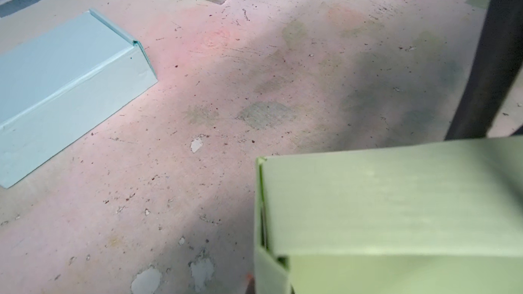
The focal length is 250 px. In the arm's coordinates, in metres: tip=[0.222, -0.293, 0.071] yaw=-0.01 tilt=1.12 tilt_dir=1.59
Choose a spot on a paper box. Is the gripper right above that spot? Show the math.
Paper box: pixel (11, 111)
Spot straight below the gripper: (265, 289)
Error right in the image ≈ -0.198 m
Error up in the image ≈ 0.122 m
Image right, in the arm's axes = (cos(yaw), sin(yaw)) = (cos(-0.01), sin(-0.01)) = (1.000, -0.010)
Image up, in the arm's axes = (-sin(yaw), cos(yaw)) = (0.010, 1.000)
Move = error right × image right + error up × image up = -0.198 × (1.000, -0.010) + 0.122 × (0.010, 1.000) = (-0.197, 0.124) m
New position = tip + move = (0.222, -0.293) + (-0.197, 0.124) = (0.025, -0.169) m
Distance to move = √((-0.197)² + 0.124²) = 0.233 m
Lined up (within 0.02 m)? 0.233 ≥ 0.02, so no
